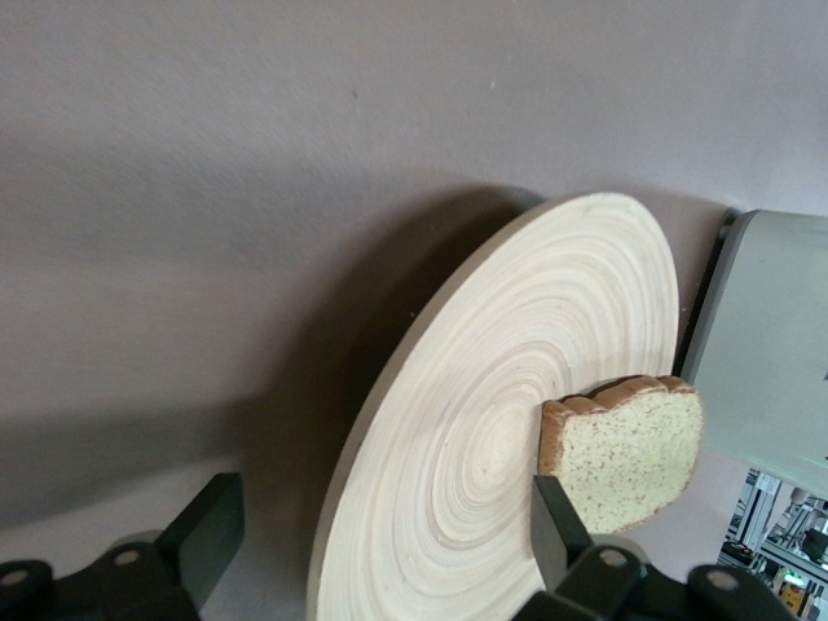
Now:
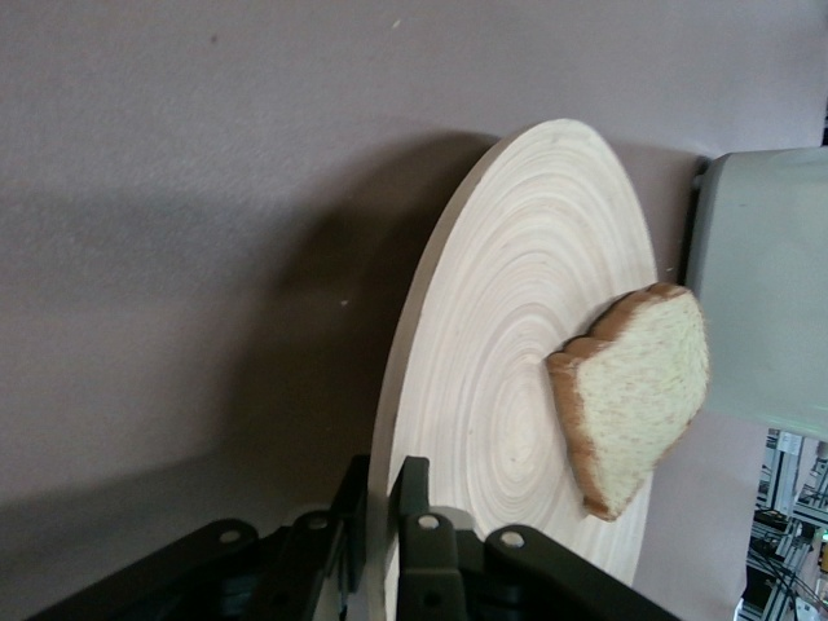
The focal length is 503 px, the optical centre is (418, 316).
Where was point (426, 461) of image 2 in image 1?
moved
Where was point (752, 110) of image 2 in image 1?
[786, 167]
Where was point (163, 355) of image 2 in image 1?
[274, 343]
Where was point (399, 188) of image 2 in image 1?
[470, 221]
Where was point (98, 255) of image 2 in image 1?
[244, 260]
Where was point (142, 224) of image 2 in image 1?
[278, 238]
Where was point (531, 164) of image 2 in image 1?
[585, 217]
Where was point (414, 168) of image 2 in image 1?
[485, 206]
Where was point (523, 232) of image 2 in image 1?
[568, 272]
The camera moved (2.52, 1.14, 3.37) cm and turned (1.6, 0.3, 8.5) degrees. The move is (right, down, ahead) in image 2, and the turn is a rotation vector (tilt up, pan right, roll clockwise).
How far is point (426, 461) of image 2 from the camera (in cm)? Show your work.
Same point in image 1: it moved, so can't triangulate
Depth by eye ≈ 15.9 cm
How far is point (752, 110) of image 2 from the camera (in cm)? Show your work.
Same point in image 1: (786, 167)
Lens distortion: small
Without the rotation = (786, 167) rotated by (-1.6, -0.3, -8.5) degrees = (754, 131)
Disparity in y = 131 − 110 = 21 px
Pixels from centre = 131 − 316 = -185 px
Depth = (focal length × move down − pixels from centre × move ahead) ÷ disparity = (503 × 1.14 − (-185) × 3.37) ÷ 21 = (573.42 − (-623.45)) ÷ 21 = 1196.87 ÷ 21 = 57.0 cm
